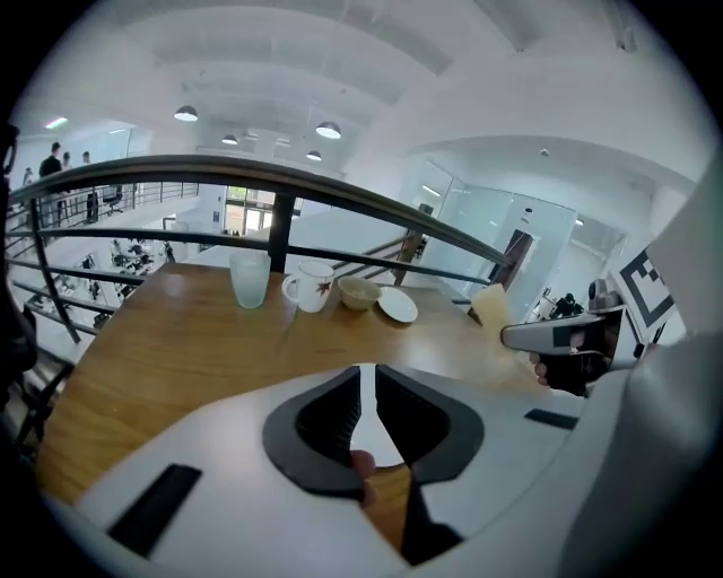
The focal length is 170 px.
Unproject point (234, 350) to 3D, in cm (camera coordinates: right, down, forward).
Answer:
(-19.9, 9.7, 21.4)

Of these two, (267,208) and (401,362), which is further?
(267,208)

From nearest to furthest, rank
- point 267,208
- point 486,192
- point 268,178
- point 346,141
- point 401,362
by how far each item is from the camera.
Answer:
point 401,362, point 268,178, point 486,192, point 346,141, point 267,208

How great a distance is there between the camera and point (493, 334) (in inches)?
6.60

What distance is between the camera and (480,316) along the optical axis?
0.575 feet

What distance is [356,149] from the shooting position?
3.842m

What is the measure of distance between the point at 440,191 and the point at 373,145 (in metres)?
1.869

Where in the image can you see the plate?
(383, 446)

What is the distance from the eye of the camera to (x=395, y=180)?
2910mm

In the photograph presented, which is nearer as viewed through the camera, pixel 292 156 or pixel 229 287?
pixel 229 287

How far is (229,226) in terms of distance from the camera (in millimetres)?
4051

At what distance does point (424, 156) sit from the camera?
2.690 meters

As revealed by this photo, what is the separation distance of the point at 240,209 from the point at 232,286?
17.845ft

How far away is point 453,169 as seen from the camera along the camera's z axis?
303.7 cm

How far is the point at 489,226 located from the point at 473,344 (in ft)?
12.295

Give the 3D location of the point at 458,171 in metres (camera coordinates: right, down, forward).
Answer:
(2.043, -2.569, 3.066)

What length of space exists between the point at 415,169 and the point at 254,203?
169.55 inches

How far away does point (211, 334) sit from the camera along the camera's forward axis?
0.709 feet
